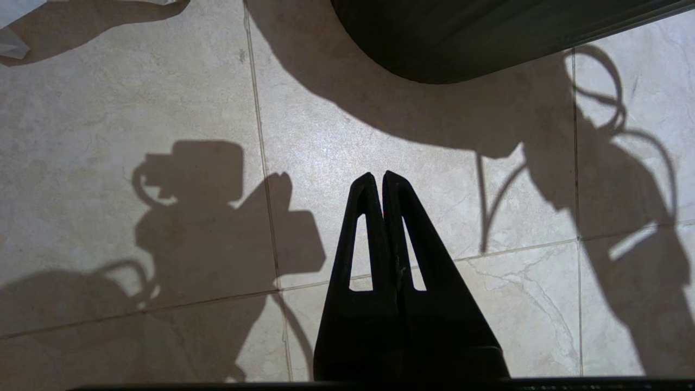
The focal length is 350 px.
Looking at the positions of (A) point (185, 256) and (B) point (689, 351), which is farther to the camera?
(B) point (689, 351)

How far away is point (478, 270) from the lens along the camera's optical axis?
13.52 inches

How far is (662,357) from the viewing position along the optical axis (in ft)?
1.323

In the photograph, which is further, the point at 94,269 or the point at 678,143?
the point at 678,143

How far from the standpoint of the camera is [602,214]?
371mm

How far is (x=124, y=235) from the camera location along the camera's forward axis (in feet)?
0.919

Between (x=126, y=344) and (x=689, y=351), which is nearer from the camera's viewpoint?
(x=126, y=344)

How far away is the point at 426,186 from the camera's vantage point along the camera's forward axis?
32.7cm

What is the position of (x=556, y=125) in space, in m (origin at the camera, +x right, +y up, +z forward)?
(0.213, 0.071, 0.351)

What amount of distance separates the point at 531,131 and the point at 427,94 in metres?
0.114

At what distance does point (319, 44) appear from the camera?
29.9cm

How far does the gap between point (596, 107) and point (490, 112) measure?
0.124 m

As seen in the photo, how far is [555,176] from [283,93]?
10.88 inches

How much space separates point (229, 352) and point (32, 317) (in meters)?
0.147

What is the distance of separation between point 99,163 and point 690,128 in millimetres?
581

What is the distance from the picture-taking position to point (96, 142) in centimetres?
27.2

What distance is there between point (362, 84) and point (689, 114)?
371 mm

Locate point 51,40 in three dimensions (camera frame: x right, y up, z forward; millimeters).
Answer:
(-210, 113, 262)

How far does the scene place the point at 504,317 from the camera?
35.4cm

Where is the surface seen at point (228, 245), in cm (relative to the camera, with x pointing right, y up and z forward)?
(-9.4, -4.0, 29.6)

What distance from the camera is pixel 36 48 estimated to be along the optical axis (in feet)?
0.855
